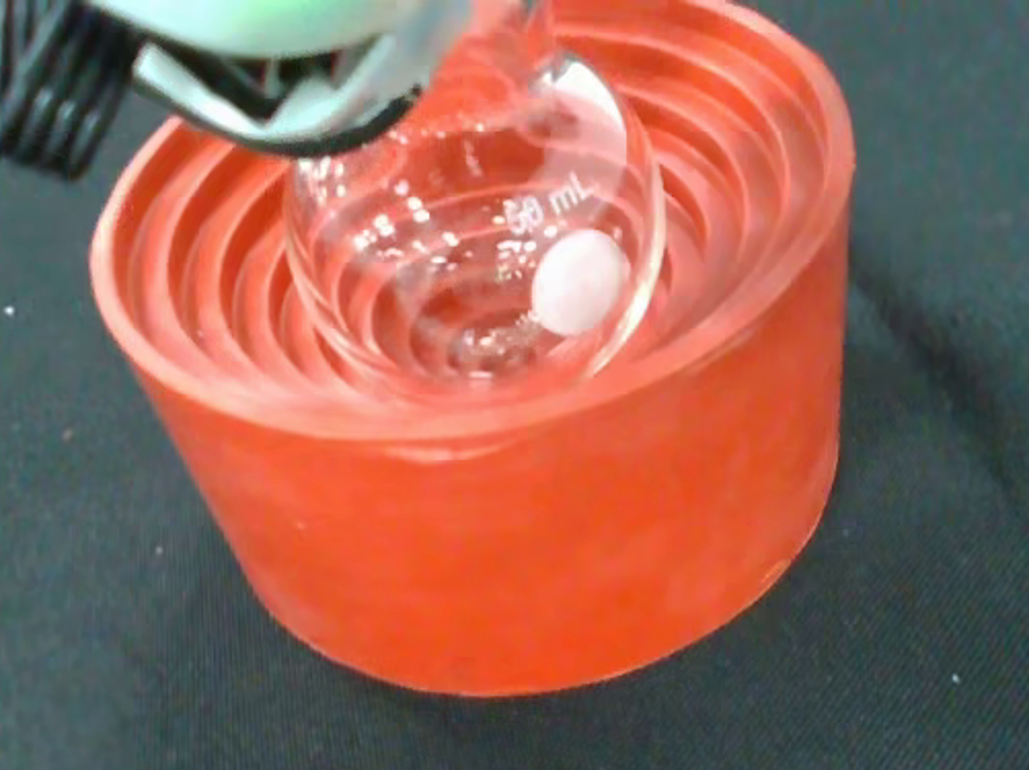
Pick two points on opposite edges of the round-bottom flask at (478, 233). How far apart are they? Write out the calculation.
Real size: about 4.8 cm
Edges: (330, 352), (632, 110)
Size in the image = sqrt((632 - 330)^2 + (352 - 110)^2) = 387 px
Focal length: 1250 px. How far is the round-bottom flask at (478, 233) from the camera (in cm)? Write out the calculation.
Depth = focal length * real size / size in the image = 1250 * 4.8 / 387 = 15.5 cm
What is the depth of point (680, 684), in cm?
16.0
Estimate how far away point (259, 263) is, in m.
0.174
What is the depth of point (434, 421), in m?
0.129
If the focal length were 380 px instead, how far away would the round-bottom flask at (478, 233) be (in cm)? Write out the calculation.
Depth = focal length * real size / size in the image = 380 * 4.8 / 387 = 4.7 cm
